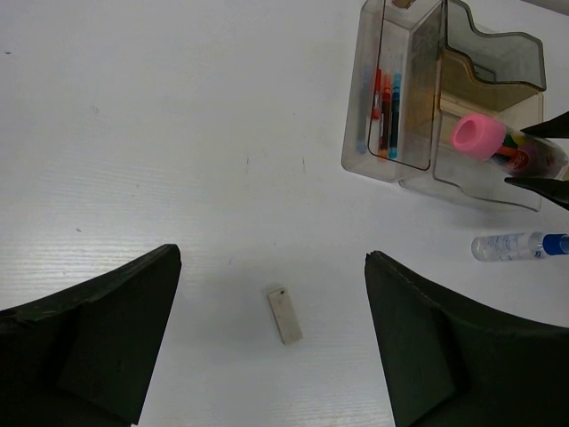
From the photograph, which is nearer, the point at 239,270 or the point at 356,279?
the point at 239,270

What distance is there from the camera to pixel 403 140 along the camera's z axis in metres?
0.432

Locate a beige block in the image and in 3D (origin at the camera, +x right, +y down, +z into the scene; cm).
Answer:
(284, 315), at (0.0, 9.9, 35.2)

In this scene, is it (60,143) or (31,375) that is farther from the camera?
(60,143)

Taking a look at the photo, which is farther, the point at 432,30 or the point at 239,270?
the point at 432,30

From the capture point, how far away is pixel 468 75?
1.406 ft

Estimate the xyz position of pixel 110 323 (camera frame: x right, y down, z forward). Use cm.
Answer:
(-4.7, 2.9, 9.4)

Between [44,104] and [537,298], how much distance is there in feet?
2.059

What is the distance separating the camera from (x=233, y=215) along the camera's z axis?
358 millimetres

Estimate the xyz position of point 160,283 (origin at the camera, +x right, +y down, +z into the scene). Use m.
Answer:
(-0.046, 0.025, 0.129)

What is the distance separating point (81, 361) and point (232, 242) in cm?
27.3

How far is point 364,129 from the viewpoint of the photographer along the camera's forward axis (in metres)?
0.416

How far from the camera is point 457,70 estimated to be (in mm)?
425

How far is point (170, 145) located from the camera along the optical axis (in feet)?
1.143

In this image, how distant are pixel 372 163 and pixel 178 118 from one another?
0.737ft

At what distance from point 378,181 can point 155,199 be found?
0.832 ft

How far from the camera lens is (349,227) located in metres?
0.398

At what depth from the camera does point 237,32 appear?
1.281 ft
